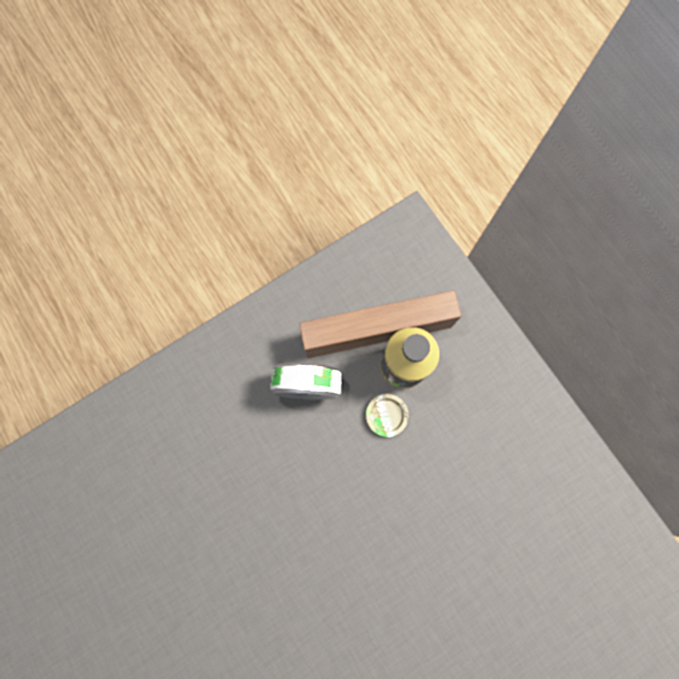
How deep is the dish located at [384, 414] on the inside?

Approximately 8 mm

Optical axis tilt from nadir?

Approximately 12 deg

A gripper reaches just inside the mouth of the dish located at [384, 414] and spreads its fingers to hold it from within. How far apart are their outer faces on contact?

Approximately 44 mm

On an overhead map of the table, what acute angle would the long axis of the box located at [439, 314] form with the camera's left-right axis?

Approximately 12 deg

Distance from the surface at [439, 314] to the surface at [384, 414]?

Approximately 147 mm

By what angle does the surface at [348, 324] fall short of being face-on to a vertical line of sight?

Approximately 0 deg

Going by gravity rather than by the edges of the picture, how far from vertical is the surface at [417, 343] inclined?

Approximately 90 deg

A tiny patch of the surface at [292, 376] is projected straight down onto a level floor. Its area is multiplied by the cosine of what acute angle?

Approximately 19 deg

